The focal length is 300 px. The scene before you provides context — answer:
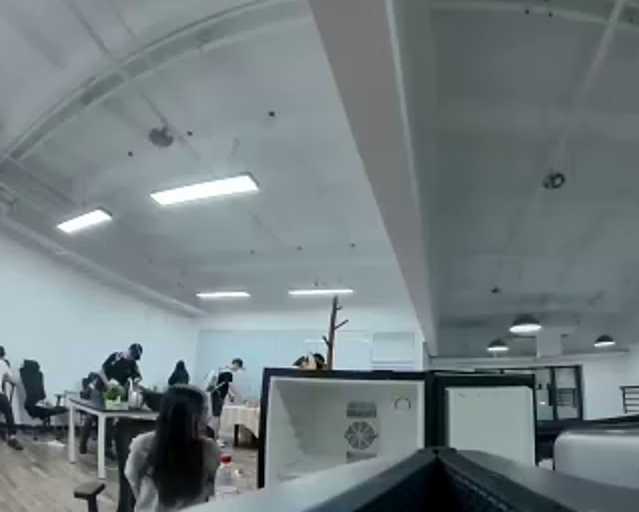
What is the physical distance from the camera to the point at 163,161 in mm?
3708

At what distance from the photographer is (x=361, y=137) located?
1.20m

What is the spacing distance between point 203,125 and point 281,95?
3.088ft

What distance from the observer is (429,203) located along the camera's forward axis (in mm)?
3453

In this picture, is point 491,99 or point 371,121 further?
point 491,99

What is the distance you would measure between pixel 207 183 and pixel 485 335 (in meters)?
5.29

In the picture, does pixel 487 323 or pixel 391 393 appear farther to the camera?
pixel 487 323

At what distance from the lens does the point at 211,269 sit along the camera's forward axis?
6231mm

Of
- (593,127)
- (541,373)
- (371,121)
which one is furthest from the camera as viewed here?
(541,373)

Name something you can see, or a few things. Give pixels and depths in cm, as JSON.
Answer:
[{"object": "fridge", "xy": [355, 429], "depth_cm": 76.3}]

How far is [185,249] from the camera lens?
5.60 metres

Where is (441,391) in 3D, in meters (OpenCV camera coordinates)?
(0.234, 0.273, 0.530)

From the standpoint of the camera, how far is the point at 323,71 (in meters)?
2.46

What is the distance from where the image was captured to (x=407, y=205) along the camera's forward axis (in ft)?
5.23

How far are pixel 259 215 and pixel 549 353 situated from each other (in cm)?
594.5

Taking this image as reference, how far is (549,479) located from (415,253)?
7.088 feet

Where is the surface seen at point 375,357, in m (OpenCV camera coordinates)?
(0.963, 1.853, 5.300)

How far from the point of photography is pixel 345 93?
101.9cm
